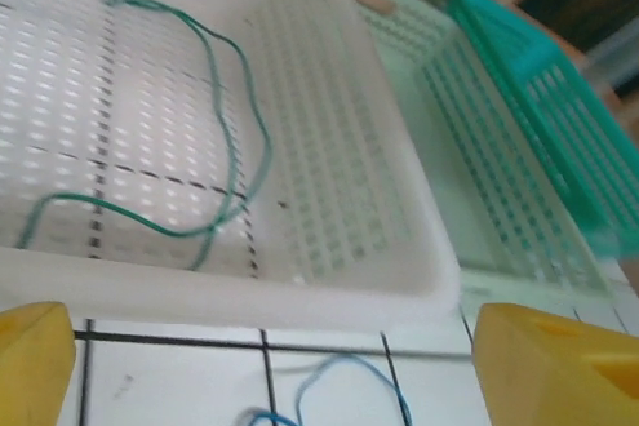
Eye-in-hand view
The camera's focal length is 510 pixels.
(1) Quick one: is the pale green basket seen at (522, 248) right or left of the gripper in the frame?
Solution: Right.
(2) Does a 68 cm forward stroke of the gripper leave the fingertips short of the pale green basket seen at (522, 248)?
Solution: Nope.
